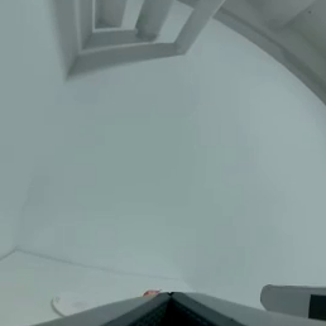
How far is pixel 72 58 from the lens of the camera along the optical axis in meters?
0.868

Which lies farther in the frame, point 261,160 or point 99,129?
point 261,160

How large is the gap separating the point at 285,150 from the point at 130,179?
1.117m

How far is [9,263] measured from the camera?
0.511m

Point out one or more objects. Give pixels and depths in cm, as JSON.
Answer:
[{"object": "plate", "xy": [82, 304], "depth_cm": 40.7}]

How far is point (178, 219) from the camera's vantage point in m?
0.888

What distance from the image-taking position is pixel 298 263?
110.0cm

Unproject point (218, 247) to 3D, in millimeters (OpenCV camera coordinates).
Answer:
(294, 442, 918)

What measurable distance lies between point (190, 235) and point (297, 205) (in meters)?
0.913

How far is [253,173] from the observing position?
3.589 ft

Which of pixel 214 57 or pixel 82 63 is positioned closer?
pixel 82 63

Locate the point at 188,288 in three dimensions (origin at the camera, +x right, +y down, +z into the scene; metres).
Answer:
(0.112, 0.556, 0.721)

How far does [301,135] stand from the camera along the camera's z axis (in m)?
1.354

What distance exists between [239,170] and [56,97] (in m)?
1.018

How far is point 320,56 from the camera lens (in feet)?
6.761

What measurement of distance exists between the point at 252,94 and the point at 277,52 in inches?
42.14

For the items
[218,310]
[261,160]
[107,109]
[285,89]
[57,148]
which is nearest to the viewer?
[218,310]

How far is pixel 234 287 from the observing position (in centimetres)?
89.5
